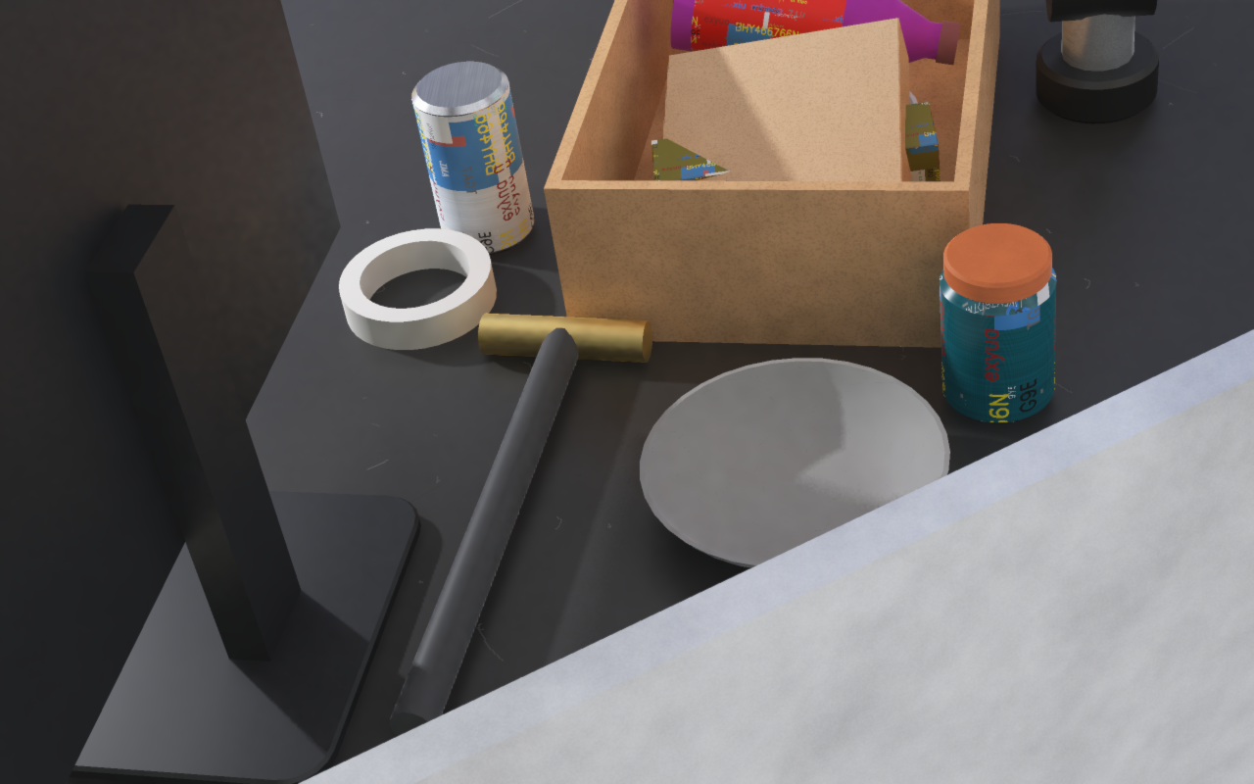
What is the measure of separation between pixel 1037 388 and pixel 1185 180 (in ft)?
0.88

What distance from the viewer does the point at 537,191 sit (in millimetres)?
1444

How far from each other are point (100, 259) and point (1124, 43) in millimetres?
778

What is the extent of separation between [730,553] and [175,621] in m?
0.32

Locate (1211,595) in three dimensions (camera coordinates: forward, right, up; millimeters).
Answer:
(756, 223, -77)

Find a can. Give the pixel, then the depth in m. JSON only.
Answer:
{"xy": [474, 154], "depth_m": 1.332}

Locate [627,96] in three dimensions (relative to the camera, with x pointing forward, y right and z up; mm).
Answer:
(1406, 0, 209)

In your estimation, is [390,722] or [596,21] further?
[596,21]

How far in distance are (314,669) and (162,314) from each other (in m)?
0.24

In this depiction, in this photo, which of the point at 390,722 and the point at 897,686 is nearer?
the point at 897,686

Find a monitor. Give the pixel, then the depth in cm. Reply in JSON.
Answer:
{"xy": [165, 407], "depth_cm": 98.4}

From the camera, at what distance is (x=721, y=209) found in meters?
1.21

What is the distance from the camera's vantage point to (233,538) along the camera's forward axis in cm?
104.8

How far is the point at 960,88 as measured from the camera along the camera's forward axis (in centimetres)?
147.3

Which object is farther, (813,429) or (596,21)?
(596,21)

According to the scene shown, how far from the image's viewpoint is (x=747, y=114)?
133.7 centimetres

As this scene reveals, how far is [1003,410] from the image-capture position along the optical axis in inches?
46.30

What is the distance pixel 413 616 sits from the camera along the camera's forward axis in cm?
112.8

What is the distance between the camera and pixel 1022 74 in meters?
1.48
